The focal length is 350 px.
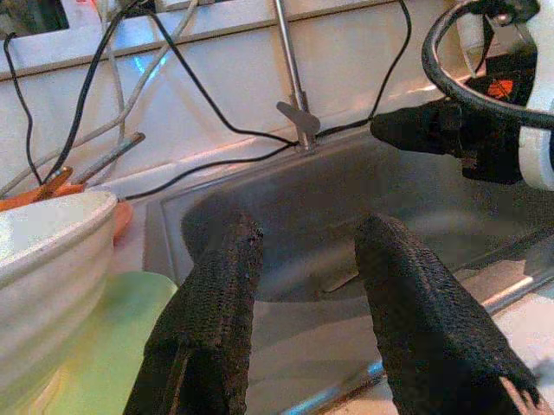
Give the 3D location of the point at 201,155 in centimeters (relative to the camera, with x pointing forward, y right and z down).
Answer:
(55.9, -12.3, -8.8)

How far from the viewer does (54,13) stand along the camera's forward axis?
0.49 meters

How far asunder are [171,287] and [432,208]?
0.49m

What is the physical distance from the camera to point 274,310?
0.18 metres

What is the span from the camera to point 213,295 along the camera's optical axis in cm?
6.8

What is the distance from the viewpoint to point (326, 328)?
0.15 metres

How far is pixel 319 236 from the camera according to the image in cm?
54.8

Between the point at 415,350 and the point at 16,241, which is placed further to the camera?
the point at 16,241

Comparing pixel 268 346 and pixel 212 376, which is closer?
pixel 212 376

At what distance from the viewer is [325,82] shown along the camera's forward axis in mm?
612

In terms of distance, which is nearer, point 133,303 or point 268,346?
point 268,346

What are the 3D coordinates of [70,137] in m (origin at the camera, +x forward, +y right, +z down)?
(0.423, -0.252, -0.089)

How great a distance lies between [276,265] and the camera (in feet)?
1.72

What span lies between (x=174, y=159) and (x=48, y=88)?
18.6 cm

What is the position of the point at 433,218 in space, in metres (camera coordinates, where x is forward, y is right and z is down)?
(0.574, 0.255, 0.013)

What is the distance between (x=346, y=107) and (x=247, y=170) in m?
0.24

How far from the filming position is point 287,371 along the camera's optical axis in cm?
13.7

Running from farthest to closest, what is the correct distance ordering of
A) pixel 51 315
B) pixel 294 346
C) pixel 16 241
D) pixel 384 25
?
pixel 384 25 > pixel 16 241 > pixel 294 346 > pixel 51 315

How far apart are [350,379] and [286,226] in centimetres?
40.1

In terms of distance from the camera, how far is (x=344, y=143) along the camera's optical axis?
0.55m

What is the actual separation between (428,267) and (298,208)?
458 mm

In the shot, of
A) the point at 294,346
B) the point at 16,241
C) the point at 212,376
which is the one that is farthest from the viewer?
the point at 16,241

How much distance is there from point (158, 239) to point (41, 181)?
0.25 m
